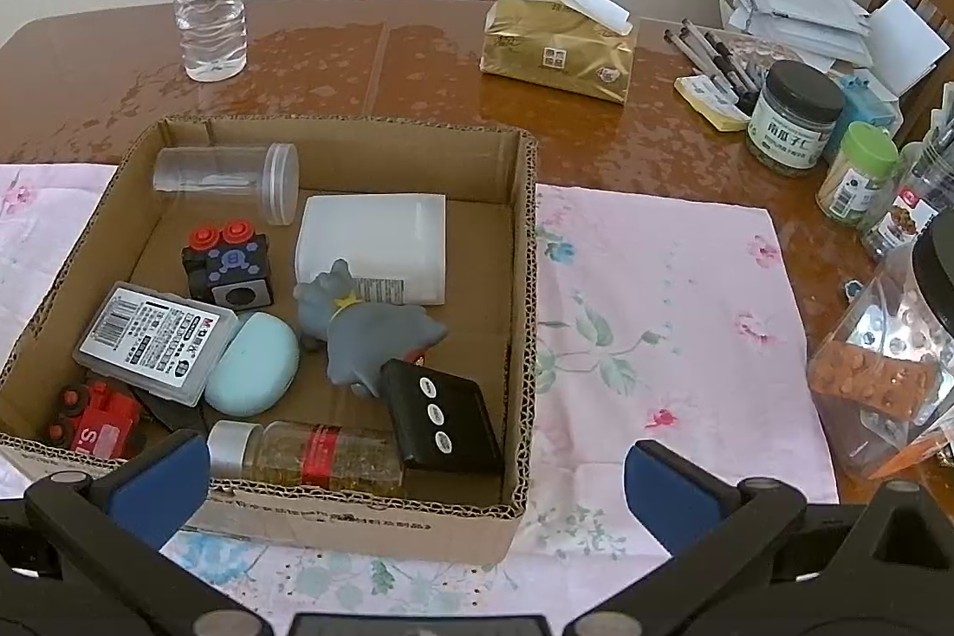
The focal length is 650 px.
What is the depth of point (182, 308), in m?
0.33
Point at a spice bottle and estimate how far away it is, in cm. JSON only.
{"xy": [312, 451], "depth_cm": 27.2}
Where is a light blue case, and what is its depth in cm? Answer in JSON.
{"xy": [256, 365], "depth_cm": 32.3}
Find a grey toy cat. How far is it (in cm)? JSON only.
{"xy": [368, 330], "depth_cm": 31.2}
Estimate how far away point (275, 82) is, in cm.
55.1
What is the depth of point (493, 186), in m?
0.42
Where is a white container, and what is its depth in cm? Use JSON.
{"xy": [373, 248], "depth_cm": 35.3}
